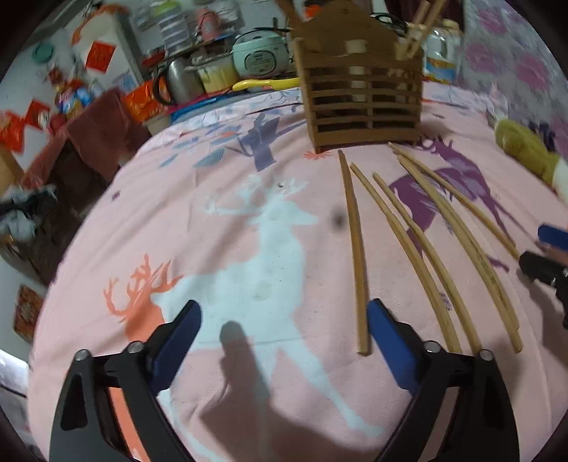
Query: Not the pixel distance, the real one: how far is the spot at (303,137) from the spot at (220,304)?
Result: 23.2 centimeters
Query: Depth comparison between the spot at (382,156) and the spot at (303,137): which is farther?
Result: the spot at (303,137)
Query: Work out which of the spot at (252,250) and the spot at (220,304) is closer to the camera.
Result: the spot at (220,304)
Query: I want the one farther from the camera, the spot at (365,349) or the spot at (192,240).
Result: the spot at (192,240)
